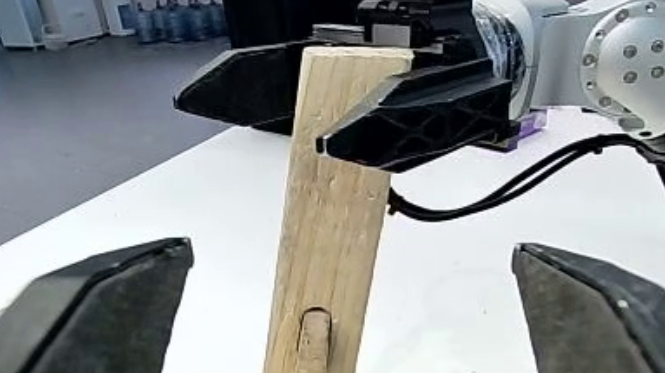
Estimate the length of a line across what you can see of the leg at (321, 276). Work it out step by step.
Actual size ≈ 3.7 cm
Edges: (277, 269), (369, 285)
Apparent size = √((369 − 277)² + (285 − 269)²) = 93 px
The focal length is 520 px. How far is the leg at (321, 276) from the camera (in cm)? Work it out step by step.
Depth = focal length × actual size ÷ apparent size = 520 × 3.7 ÷ 93 = 20.7 cm
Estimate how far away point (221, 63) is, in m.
0.232
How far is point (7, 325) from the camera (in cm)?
6.3
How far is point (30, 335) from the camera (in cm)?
6.1
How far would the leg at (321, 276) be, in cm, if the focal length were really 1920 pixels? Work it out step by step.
Depth = focal length × actual size ÷ apparent size = 1920 × 3.7 ÷ 93 = 76.4 cm
